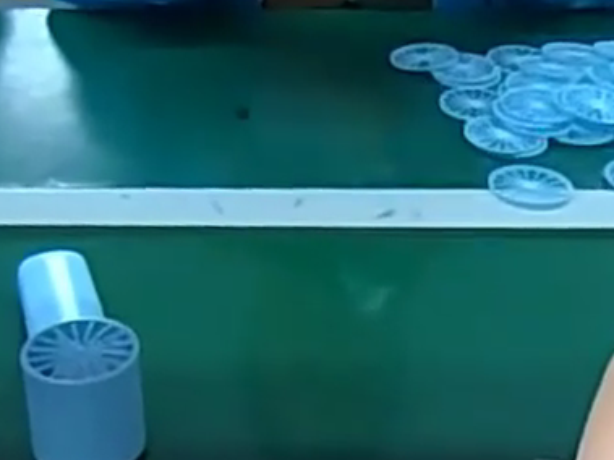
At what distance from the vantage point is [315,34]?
0.972 meters

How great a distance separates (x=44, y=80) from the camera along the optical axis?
3.636 feet

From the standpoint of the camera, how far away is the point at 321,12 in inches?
38.18

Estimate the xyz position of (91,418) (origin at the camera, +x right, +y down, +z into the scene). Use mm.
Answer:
(-95, 83, 510)

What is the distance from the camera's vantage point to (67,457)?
1.686 ft

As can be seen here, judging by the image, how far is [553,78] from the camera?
2.849 feet

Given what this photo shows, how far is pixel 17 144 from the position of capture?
1.105 meters

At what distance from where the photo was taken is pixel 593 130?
31.77 inches

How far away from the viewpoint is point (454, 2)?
38.95 inches

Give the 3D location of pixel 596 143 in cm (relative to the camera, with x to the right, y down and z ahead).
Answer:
(19.5, -5.9, 79.7)

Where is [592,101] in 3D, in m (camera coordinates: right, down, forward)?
(0.201, -0.092, 0.833)

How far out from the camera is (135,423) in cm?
52.8
